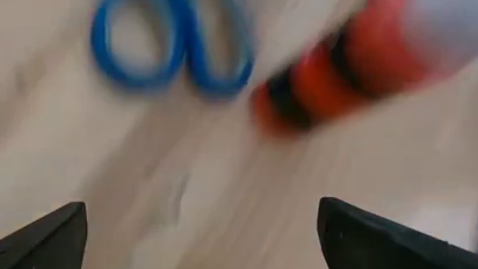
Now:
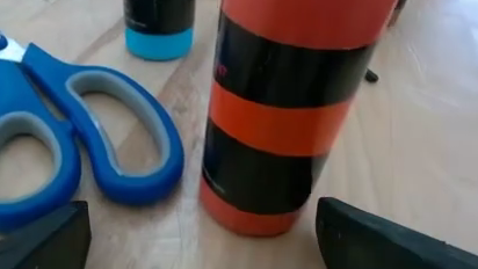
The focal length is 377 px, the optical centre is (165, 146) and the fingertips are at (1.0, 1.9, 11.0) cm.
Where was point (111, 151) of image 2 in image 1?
[206, 52]
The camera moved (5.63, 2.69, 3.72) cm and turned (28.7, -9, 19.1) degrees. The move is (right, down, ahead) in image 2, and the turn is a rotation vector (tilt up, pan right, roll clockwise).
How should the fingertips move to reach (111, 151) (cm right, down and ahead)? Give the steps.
Same point in image 1: (206, 52)
Lens distortion: small
Without the rotation = (206, 52) rotated by (-28.7, 9, -19.1) degrees = (265, 223)
Disparity in x = 265 - 111 = 154 px
Pixels from centre = 265 - 165 = 100 px
Depth = (focal length · move right - pixels from centre · move ahead) / disparity = (377 · 5.63 - 100 · 3.72) / 154 = (2122.51 - 372) / 154 = 1750.51 / 154 = 11.4 cm
Right of the camera = (x - centre x) · depth / focal length = (111 - 165) · 11.4 / 377 = -1.6 cm
Down from the camera = (y - centre y) · depth / focal length = (151 - 146) · 11.4 / 377 = 0.2 cm
Offset = (right, down, depth) - fingertips = (-1.6, 0.2, 11.4) - (1.0, 1.9, 11.0) = (-2.6, -1.7, 0.4) cm
Between the fingers? maybe
